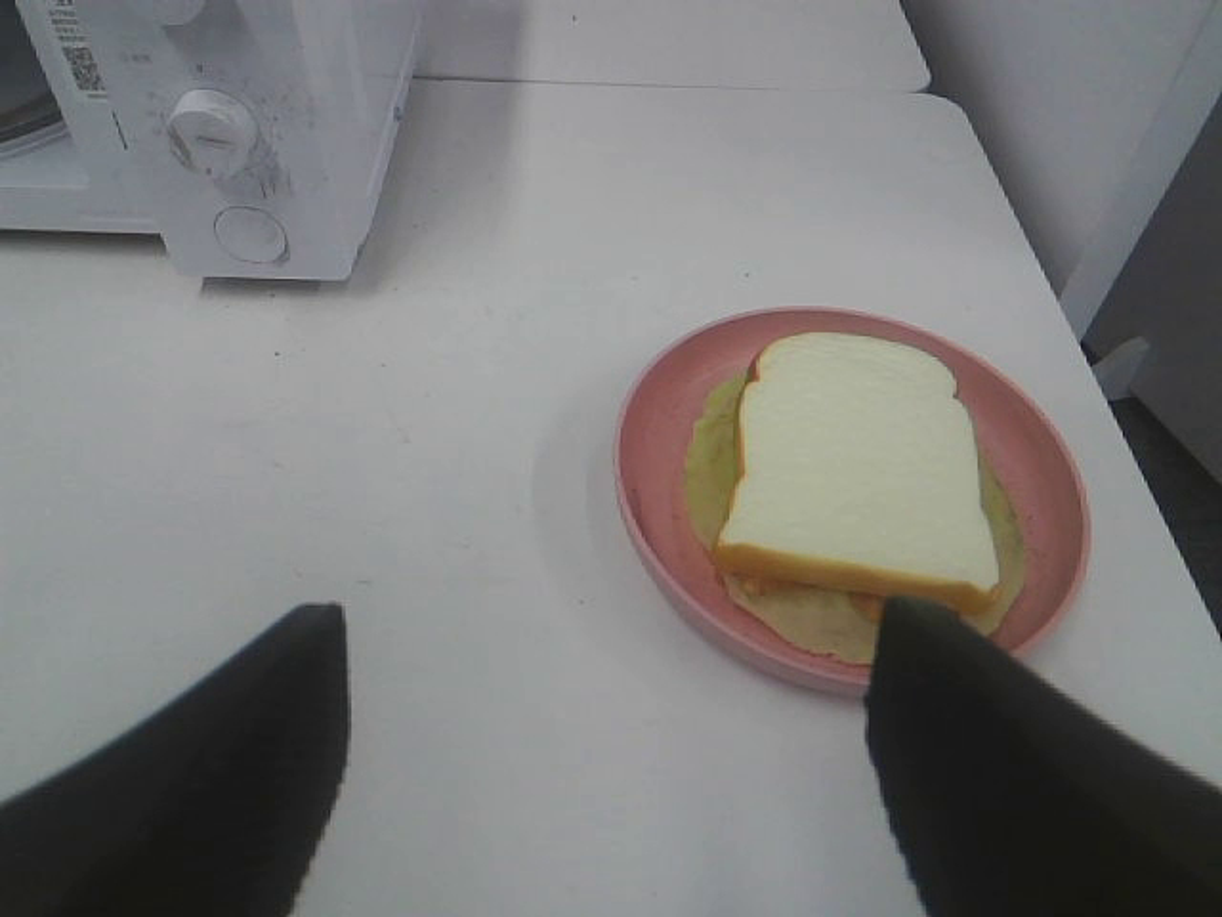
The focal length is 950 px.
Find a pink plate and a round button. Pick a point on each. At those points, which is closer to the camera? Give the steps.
Pink plate: at (1028, 457), depth ≈ 44.2 cm
Round button: at (252, 237), depth ≈ 49.7 cm
Depths: 44.2 < 49.7
Answer: pink plate
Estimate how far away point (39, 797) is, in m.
0.075
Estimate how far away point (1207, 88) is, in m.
0.498
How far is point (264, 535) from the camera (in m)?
0.426
